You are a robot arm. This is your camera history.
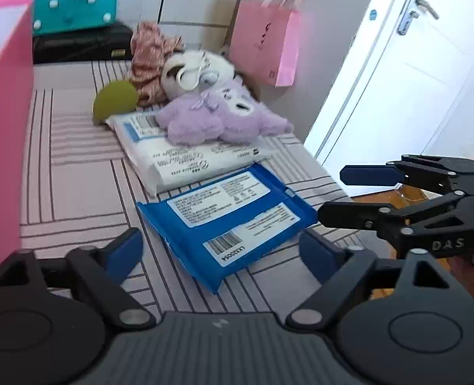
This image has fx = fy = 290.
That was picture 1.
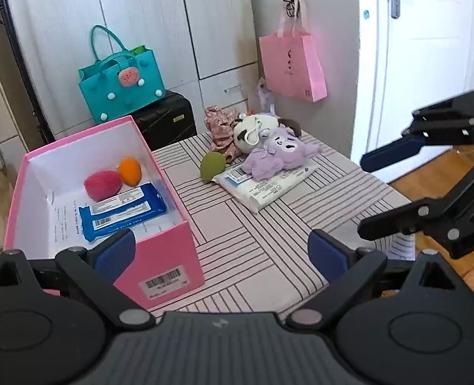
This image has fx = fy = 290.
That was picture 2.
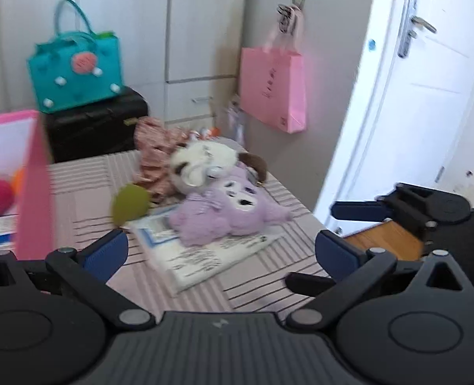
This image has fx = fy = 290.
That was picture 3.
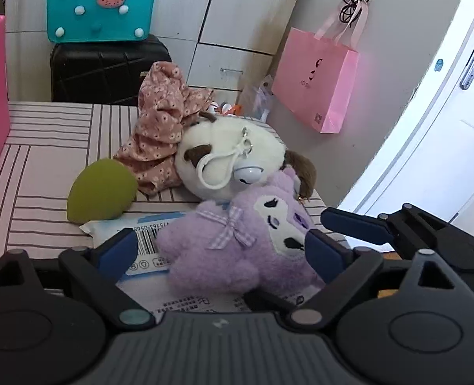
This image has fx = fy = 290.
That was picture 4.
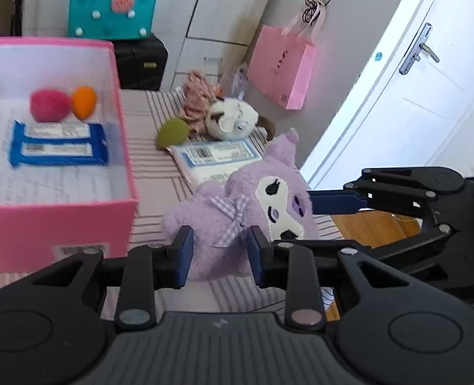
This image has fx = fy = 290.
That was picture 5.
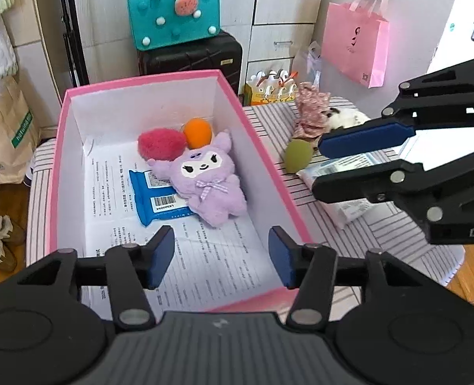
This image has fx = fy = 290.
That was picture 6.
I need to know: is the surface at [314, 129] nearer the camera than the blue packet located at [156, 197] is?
nope
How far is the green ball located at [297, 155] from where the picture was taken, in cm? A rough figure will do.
approximately 40 centimetres
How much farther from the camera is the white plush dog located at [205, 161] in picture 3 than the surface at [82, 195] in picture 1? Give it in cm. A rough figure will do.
12 centimetres
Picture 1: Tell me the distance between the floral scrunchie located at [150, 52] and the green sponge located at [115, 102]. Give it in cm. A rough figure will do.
approximately 7 centimetres
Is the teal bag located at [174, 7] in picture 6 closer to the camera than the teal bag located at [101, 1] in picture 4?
nope
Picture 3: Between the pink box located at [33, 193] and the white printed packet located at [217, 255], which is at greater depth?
the white printed packet
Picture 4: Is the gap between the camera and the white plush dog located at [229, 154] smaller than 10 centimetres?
nope
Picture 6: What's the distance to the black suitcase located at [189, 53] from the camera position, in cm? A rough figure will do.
approximately 87 centimetres
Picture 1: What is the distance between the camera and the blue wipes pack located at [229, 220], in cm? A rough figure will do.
approximately 22 centimetres
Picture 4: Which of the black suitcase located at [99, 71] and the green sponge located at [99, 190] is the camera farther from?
the black suitcase
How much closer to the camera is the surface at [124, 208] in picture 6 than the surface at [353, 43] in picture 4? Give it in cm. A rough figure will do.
39 centimetres
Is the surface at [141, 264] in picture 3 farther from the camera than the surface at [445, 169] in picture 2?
nope
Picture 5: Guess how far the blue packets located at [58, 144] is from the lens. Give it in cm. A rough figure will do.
approximately 31 centimetres
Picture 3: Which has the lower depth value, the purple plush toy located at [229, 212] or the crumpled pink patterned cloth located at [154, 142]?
the purple plush toy
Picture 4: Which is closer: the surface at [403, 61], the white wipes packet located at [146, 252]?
the white wipes packet located at [146, 252]
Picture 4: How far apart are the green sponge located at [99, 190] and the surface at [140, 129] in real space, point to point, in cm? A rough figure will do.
approximately 5 centimetres
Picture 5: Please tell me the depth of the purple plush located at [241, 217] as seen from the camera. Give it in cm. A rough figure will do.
approximately 17 centimetres
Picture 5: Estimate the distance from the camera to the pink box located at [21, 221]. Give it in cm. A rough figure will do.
approximately 16 centimetres
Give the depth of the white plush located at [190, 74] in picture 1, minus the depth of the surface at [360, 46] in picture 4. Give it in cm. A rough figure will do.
-44 centimetres
